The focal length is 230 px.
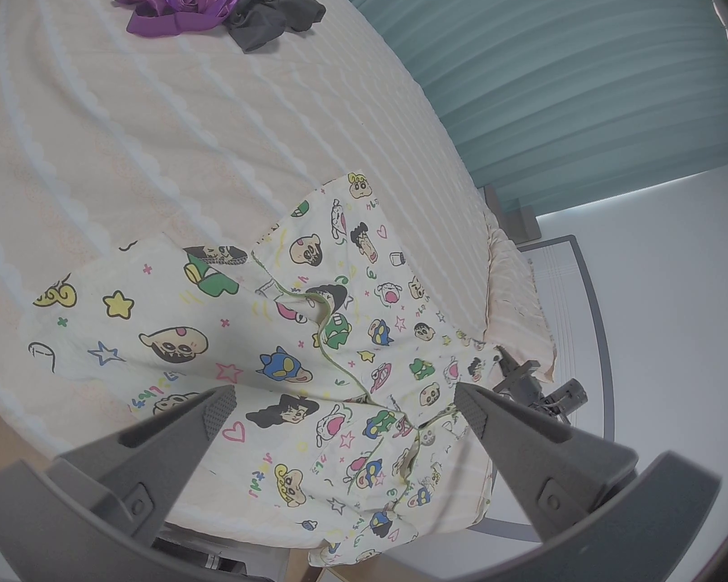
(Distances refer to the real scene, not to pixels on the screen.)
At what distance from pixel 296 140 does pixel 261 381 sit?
11.95 inches

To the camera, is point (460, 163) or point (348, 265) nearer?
point (348, 265)

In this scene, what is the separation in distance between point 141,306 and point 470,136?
5.396ft

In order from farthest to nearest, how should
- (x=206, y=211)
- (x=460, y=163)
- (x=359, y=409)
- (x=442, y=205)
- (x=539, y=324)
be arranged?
(x=460, y=163), (x=539, y=324), (x=442, y=205), (x=359, y=409), (x=206, y=211)

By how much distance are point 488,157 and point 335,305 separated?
1.562 meters

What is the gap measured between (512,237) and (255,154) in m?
1.691

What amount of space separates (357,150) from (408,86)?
0.691 meters

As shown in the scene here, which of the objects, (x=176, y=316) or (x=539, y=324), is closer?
(x=176, y=316)

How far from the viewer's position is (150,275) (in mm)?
142

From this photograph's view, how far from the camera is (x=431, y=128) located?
78.6 centimetres

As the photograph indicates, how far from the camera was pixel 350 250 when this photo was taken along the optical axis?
0.317 metres

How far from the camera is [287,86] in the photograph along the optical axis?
0.895ft

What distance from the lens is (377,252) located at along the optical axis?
1.183 ft

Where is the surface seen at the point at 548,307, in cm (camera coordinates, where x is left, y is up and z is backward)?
(-90.6, -9.2, -98.5)

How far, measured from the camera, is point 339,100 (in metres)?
0.366

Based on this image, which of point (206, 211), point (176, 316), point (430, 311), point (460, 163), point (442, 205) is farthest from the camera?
point (460, 163)

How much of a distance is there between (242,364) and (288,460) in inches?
4.48

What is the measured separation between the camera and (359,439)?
0.900ft

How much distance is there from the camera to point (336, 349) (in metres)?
0.274

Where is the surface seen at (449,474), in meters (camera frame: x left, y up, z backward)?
(-0.214, -0.446, -0.467)

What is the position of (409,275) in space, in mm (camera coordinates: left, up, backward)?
(-81, 27, -413)

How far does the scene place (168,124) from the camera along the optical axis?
5.92 inches

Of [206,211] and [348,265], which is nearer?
[206,211]
